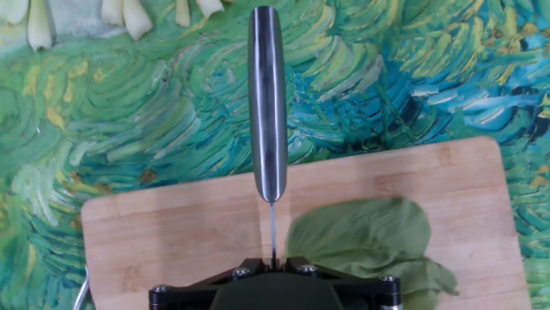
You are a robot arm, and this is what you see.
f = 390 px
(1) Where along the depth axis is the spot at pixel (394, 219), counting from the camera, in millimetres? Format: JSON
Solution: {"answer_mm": 203}
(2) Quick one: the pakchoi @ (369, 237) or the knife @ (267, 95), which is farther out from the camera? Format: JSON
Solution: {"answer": "pakchoi"}
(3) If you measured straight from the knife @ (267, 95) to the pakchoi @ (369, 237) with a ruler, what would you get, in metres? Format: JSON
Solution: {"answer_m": 0.122}
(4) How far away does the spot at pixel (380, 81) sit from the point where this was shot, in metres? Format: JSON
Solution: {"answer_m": 0.235}
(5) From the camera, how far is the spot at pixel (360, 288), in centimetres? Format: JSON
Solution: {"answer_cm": 10.2}
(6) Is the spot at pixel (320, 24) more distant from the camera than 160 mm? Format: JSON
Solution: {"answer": true}
